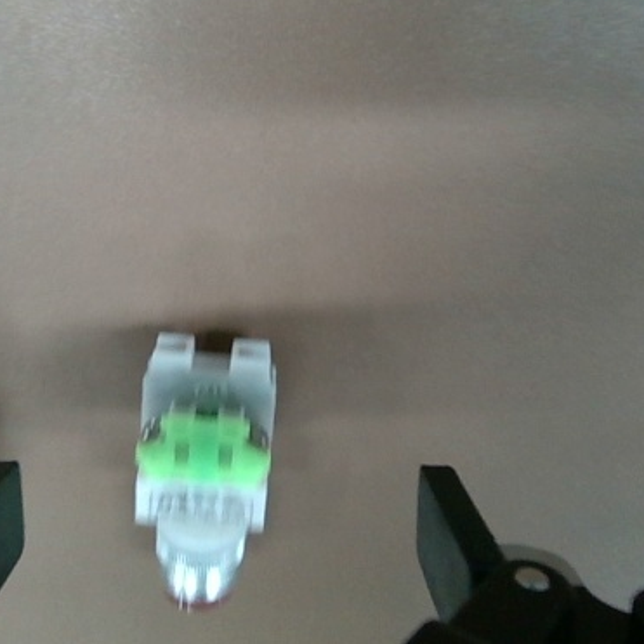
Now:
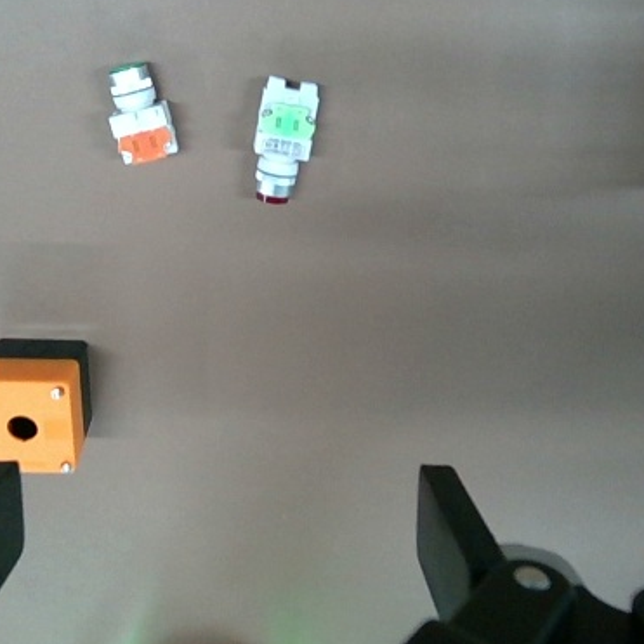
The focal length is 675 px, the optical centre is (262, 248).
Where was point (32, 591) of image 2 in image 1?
out of view
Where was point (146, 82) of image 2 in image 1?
out of view
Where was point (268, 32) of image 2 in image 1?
[154, 230]
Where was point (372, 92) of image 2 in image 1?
[412, 339]
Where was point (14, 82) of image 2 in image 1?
out of view
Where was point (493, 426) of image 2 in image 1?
out of view
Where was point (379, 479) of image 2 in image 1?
out of view
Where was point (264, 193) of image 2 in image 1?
[178, 591]
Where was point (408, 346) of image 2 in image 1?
out of view
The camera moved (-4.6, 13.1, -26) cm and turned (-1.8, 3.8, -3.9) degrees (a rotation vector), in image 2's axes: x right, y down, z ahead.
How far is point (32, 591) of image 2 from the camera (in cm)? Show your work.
In image 1: out of view, so can't triangulate
Estimated depth ≈ 61.2 cm
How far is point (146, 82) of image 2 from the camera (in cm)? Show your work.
In image 1: out of view, so can't triangulate
Estimated depth ≈ 43.5 cm
